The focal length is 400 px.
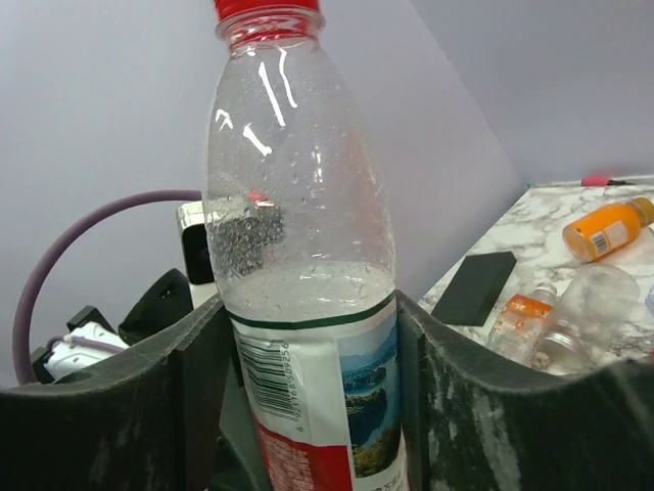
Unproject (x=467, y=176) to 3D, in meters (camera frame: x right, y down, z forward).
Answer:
(0.307, -0.161, 0.894)

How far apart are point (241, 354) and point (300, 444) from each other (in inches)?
1.24

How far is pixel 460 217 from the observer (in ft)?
2.95

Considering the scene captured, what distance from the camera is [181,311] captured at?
0.27 m

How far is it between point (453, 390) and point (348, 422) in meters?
0.04

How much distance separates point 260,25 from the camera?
0.10 m

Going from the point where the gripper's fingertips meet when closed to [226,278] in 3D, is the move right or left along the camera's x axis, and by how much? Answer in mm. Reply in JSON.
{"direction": "left", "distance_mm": 24}

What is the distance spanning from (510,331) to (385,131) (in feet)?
1.53

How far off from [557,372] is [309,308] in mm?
508

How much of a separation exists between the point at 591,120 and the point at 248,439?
79.3 cm

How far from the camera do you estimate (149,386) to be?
8.1cm

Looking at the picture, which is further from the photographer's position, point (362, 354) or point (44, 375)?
point (44, 375)

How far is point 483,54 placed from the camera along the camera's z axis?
30.55 inches

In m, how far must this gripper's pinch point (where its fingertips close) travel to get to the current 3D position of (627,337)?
0.50

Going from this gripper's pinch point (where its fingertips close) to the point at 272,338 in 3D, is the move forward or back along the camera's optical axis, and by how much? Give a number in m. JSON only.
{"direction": "back", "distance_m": 0.041}

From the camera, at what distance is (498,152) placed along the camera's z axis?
0.92m

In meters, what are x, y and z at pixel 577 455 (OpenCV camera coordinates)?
(0.028, 0.024, 0.045)

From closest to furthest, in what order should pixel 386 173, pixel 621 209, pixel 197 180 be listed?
pixel 621 209 < pixel 197 180 < pixel 386 173

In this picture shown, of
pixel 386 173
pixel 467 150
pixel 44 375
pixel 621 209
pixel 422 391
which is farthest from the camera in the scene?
pixel 467 150

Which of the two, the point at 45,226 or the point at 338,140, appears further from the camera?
the point at 45,226

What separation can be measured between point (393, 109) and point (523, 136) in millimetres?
287

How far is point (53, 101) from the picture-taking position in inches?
23.58

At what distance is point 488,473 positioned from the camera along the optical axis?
0.07 m

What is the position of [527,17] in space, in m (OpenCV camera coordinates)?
(0.327, -0.381, 0.655)

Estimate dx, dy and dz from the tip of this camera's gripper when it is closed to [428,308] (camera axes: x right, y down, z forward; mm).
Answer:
(199, 98, 637)

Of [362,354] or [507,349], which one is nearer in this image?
[362,354]

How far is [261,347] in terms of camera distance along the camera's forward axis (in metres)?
0.11
